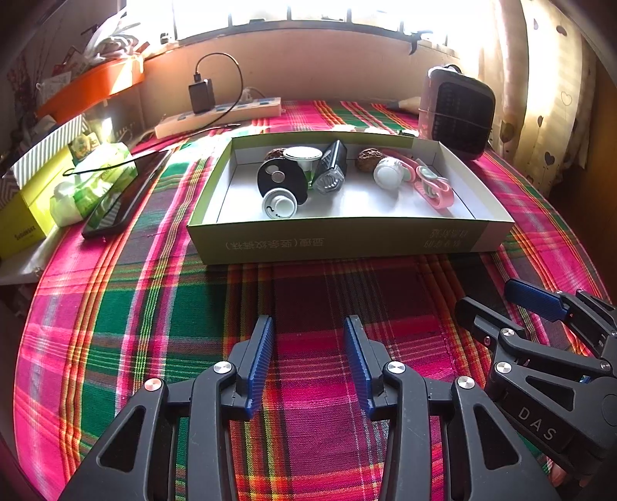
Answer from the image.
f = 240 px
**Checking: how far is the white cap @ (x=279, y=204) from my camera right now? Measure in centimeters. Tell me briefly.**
Around 16.5 cm.

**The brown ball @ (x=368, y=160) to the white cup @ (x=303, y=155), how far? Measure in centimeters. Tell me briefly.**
Somewhere around 6.8 cm.

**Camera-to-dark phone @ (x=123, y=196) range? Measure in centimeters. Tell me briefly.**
22.3 cm.

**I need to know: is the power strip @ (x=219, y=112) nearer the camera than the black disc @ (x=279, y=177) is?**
No.

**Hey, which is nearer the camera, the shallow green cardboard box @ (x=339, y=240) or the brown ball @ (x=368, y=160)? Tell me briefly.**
Going with the shallow green cardboard box.

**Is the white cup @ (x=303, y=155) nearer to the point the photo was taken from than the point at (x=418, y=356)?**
No.

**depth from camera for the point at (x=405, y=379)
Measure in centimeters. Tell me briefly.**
Roughly 7.0 cm.

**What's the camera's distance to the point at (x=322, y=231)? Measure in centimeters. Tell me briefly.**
13.7 cm from the camera.

